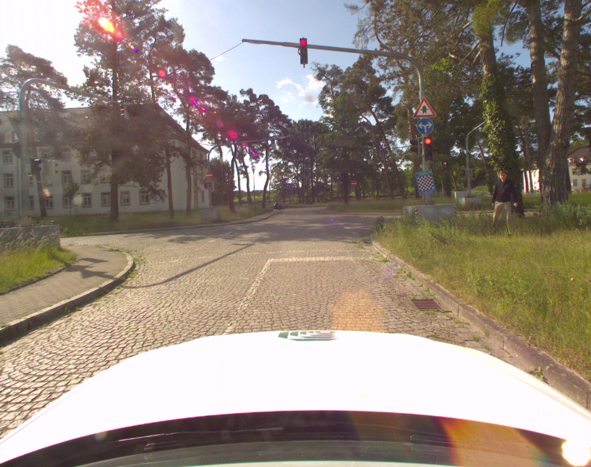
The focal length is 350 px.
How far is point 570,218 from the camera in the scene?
29.1 ft

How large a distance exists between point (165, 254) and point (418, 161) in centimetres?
2975

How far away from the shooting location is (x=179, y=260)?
1050 centimetres

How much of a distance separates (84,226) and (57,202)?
115 ft

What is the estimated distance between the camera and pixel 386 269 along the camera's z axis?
307 inches

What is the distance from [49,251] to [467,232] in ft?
40.2

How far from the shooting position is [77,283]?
7.56m

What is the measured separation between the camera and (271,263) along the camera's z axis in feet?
28.5

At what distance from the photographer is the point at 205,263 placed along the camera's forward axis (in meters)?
9.47

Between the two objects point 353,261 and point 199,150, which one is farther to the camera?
point 199,150

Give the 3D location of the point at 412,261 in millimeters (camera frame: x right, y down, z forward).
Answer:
(2526, 589, 7621)

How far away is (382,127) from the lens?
132 ft

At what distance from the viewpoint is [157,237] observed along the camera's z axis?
1848 cm

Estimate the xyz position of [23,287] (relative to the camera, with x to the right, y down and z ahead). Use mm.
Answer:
(-5443, 1041, 7281)

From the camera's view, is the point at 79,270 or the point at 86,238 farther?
the point at 86,238

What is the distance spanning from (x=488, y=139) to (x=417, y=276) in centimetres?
895

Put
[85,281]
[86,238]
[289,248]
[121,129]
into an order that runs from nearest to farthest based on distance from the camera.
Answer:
1. [85,281]
2. [289,248]
3. [86,238]
4. [121,129]

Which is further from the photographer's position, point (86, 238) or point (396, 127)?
point (396, 127)

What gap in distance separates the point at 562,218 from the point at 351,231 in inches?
335

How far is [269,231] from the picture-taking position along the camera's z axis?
18.0 meters

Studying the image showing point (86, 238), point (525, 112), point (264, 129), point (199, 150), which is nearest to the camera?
point (525, 112)

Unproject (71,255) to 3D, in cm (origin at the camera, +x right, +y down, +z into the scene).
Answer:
(-723, 67, 1160)

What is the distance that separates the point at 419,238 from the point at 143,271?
279 inches
